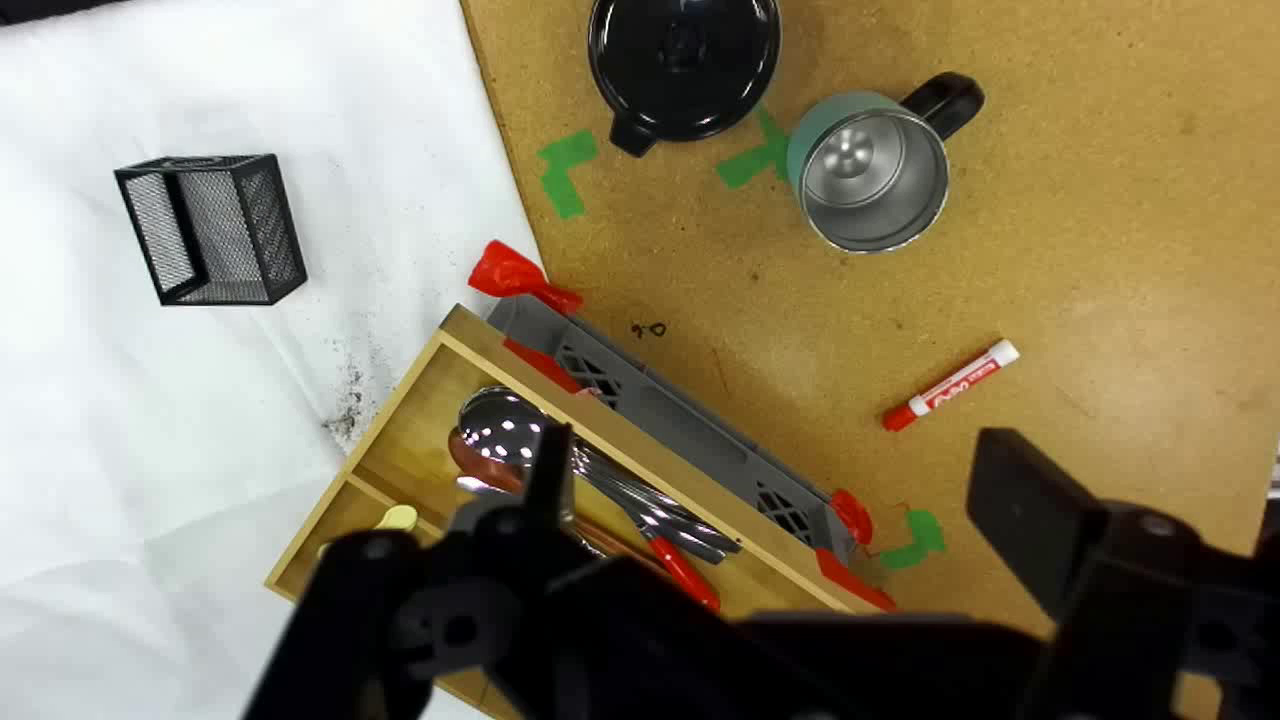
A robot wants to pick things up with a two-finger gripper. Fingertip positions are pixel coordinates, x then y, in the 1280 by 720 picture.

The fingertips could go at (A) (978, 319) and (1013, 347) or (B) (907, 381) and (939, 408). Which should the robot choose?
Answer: B

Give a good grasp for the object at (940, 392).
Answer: [[925, 362], [958, 402]]

